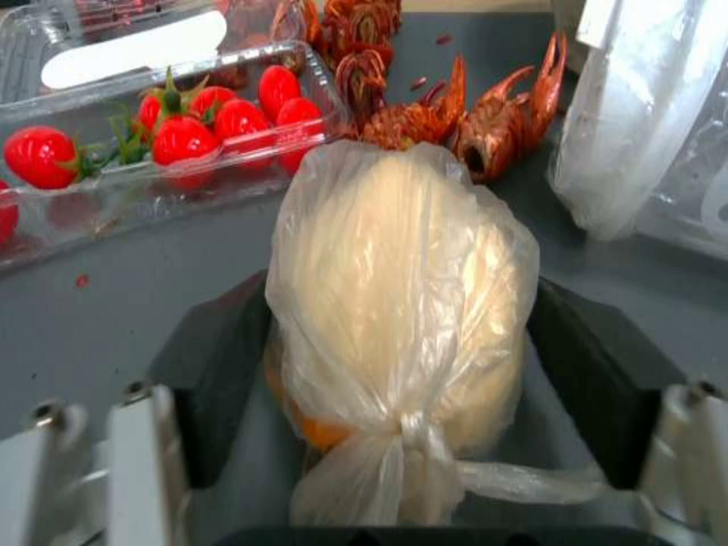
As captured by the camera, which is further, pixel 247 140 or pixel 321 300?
pixel 247 140

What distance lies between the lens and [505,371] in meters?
0.097

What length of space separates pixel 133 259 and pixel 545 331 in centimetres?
17.8

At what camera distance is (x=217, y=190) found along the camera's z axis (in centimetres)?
18.9

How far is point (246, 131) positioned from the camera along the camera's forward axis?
19.0 cm

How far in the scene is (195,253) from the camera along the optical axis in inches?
6.84

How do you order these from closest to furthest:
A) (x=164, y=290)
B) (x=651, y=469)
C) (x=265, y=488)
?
(x=651, y=469) → (x=265, y=488) → (x=164, y=290)

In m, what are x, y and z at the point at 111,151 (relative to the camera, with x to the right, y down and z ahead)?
(-0.152, -0.054, 0.218)

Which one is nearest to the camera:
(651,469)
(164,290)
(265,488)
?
(651,469)

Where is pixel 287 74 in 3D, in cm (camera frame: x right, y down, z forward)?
(-4.8, -9.1, 22.4)

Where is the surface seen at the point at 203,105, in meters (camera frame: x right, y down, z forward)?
(-0.088, -0.068, 0.199)

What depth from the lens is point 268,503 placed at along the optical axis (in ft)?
0.352

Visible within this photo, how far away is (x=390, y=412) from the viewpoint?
0.289 feet

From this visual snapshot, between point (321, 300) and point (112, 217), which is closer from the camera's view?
point (321, 300)

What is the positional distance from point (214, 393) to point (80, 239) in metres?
0.142

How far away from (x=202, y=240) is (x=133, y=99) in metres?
0.110

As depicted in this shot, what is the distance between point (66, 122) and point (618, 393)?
0.963 feet

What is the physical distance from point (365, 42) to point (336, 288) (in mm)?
209

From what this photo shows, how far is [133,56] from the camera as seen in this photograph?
0.262 meters

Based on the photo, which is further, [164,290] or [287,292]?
[164,290]

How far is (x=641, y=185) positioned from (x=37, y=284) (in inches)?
9.84

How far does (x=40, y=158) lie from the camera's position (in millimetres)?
190

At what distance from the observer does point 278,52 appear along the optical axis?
0.784 ft
